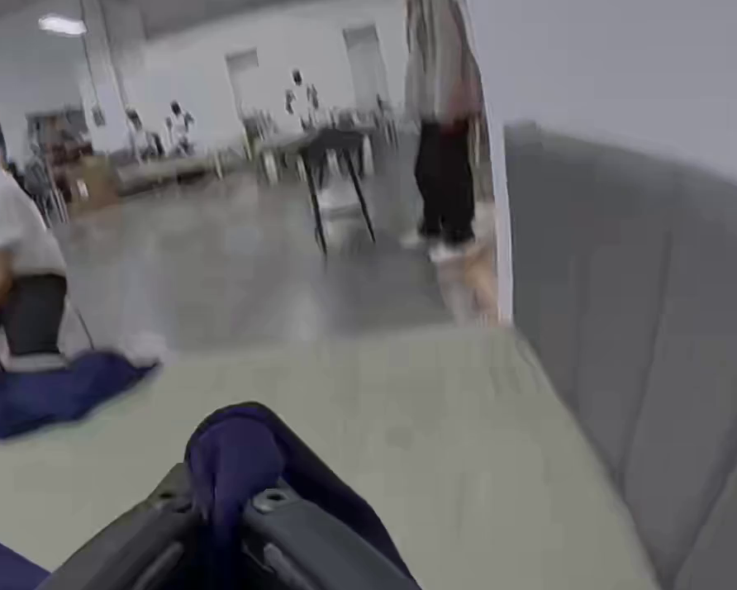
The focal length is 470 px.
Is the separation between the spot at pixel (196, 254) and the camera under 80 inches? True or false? false
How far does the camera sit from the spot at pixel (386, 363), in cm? 91 centimetres
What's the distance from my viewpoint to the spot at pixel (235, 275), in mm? 2995 millimetres
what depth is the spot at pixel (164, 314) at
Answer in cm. 251 centimetres
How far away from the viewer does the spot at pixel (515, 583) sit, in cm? 45 centimetres
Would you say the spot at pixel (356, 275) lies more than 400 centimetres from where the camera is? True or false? false
